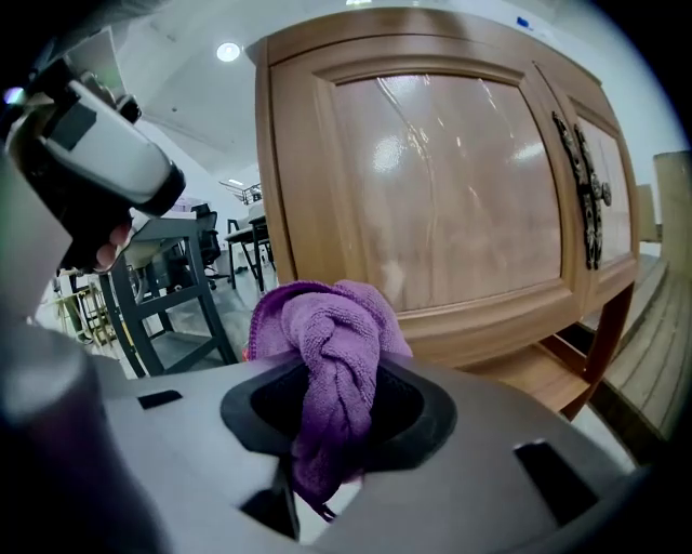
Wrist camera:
Prompt: Tell me which of the point at (225, 158) and the purple cloth at (325, 369) is more distant from the lens.
Response: the point at (225, 158)

Prompt: In terms of depth, which comes first from the camera: the point at (203, 232) or the point at (237, 146)?
Response: the point at (203, 232)

Prompt: How far is the purple cloth at (325, 369) to the point at (203, 232)?
Response: 2497 mm

Prompt: From the camera's point of view, is the point at (297, 315) or the point at (356, 352) farther away?
Response: the point at (297, 315)

Prompt: distance camera the point at (278, 373)
Response: 65 mm

Prompt: From the camera, how far is the point at (308, 334)?
Response: 74 mm

